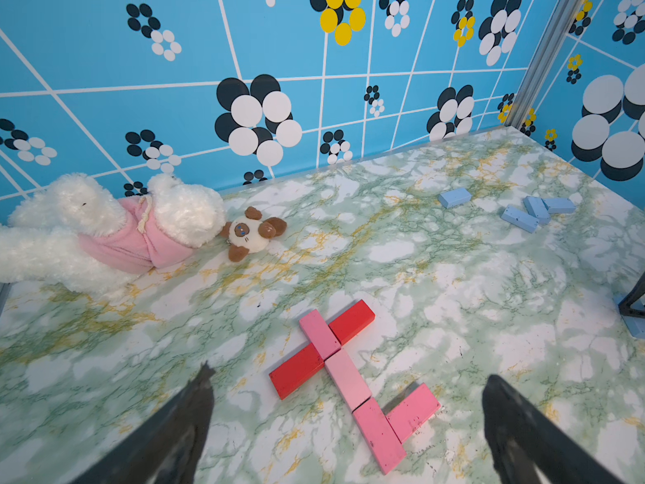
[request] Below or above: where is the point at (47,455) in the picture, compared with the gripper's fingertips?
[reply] In the picture, the point at (47,455) is below the gripper's fingertips.
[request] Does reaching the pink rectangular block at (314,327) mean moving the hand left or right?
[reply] The answer is left.
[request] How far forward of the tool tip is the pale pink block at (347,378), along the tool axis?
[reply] I'd say 6.5 in.
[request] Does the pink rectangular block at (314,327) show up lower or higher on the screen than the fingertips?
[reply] The pink rectangular block at (314,327) is higher in the camera image.
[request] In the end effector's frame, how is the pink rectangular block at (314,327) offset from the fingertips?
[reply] Go 1.5 in to the left, 7.5 in down and 8.7 in forward.
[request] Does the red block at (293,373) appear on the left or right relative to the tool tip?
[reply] Left, judging by the image.
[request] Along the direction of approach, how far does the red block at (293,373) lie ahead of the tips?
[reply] Roughly 6.6 in.
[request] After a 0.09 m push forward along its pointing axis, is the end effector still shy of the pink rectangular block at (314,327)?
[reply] yes
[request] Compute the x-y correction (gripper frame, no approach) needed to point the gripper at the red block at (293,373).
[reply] The in-plane displacement from the gripper axis to the red block at (293,373) amounts to 2.4 in to the left and 8.2 in down.
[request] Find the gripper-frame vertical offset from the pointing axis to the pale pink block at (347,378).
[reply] The up/down move of the end effector in its own frame that lines it up with the pale pink block at (347,378) is 8.5 in down.
